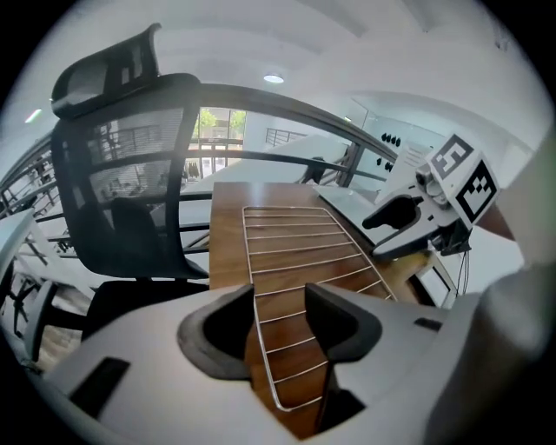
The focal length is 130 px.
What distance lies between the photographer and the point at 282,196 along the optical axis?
346 mm

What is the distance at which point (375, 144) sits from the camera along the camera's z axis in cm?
61.6

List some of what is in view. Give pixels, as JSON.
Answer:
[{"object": "wire rack", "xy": [295, 252]}, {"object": "windows", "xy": [215, 130]}]

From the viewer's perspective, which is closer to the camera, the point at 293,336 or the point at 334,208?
the point at 293,336

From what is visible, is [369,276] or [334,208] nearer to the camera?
[369,276]

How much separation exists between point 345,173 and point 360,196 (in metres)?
0.367

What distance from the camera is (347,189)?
0.491 m

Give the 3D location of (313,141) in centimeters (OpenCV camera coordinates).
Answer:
(61.2, -139.8, 206.3)

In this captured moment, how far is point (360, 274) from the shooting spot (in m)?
0.201

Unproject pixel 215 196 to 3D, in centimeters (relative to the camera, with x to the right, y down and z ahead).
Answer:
(-14.9, -5.6, 29.2)

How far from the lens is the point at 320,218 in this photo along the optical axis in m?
0.304

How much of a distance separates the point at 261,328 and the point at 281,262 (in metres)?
0.095

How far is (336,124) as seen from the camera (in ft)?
1.547

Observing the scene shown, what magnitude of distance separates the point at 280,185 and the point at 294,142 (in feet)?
6.578

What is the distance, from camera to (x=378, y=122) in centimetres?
293.0

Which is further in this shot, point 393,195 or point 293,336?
point 393,195

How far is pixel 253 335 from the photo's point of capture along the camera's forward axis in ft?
0.381
